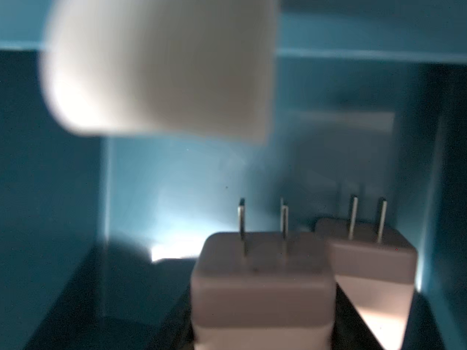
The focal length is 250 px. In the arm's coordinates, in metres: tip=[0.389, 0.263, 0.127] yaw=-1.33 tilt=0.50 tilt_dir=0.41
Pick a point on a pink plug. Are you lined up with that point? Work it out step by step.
Pink plug: at (259, 279)
Spot straight below the gripper: (269, 293)
Offset right in the image ≈ -0.001 m
Offset up in the image ≈ 0.016 m
Image right, in the arm's axes = (cos(yaw), sin(yaw)) = (cos(-1.33), sin(-1.33)) = (0.238, -0.971)
Image up, in the arm's axes = (-sin(yaw), cos(yaw)) = (0.971, 0.238)
Move = offset right × image right + offset up × image up = -0.001 × (0.238, -0.971) + 0.016 × (0.971, 0.238) = (0.015, 0.005) m
New position = tip + move = (0.389, 0.263) + (0.015, 0.005) = (0.404, 0.268) m
Length of the move = √(0.015² + 0.005²) = 0.016 m
Lined up (within 0.02 m)? 0.016 < 0.02, so yes
